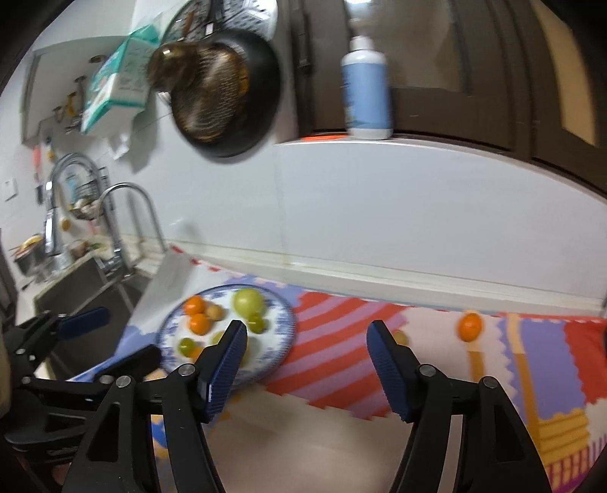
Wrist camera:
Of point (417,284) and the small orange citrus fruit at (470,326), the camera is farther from point (417,284).
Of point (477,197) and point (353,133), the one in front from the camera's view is point (477,197).
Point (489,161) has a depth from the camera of 0.211 m.
